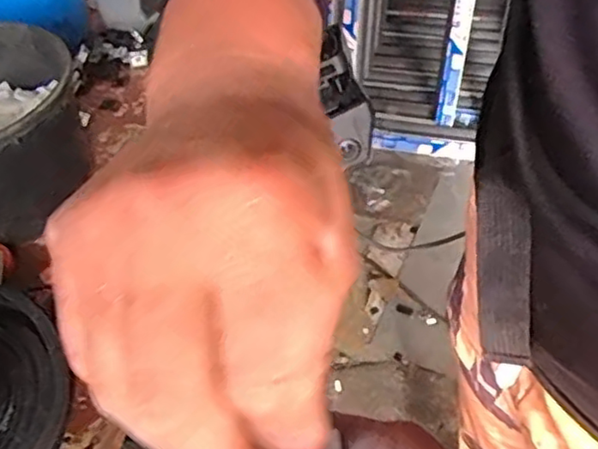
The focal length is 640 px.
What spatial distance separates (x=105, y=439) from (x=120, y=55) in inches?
16.82

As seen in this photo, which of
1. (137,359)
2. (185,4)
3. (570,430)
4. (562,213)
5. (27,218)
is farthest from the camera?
(27,218)

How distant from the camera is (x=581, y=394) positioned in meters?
0.337

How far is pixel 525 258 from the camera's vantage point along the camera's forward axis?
1.050ft

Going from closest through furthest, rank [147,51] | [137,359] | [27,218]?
[137,359] → [27,218] → [147,51]

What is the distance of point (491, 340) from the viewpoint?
0.353m

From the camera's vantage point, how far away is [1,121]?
52.4 centimetres

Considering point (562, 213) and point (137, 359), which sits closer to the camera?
point (137, 359)

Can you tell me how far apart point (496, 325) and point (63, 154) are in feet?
1.170

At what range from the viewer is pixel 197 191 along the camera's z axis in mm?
148

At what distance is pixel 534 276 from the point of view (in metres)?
0.319

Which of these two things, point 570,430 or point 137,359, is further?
point 570,430

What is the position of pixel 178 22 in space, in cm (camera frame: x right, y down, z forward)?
(-4.4, -7.3, 23.0)

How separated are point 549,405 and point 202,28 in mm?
319

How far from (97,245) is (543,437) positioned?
383 mm

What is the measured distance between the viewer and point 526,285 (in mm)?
325

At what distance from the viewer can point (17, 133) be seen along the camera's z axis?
0.439 metres

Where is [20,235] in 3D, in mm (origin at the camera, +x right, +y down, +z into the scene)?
(-223, 9, 496)

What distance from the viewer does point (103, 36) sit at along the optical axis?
0.679 meters

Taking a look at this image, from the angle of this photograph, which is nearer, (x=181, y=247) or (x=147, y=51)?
(x=181, y=247)

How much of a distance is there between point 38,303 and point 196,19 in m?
0.306

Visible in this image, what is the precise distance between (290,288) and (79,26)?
66.3 cm

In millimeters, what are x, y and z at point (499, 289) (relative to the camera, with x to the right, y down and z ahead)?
(102, 34, 333)
